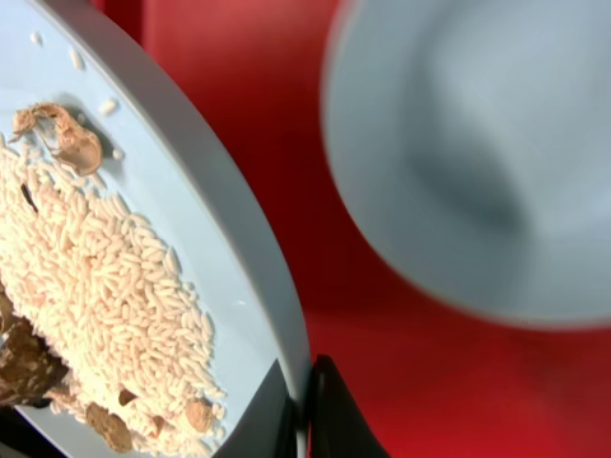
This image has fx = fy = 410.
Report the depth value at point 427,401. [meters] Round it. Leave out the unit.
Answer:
0.19
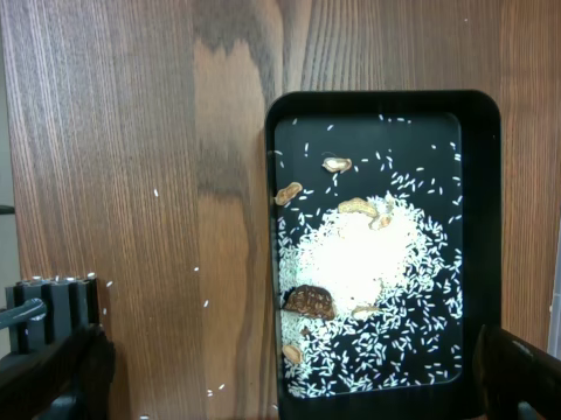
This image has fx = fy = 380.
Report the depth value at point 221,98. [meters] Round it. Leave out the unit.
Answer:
0.32
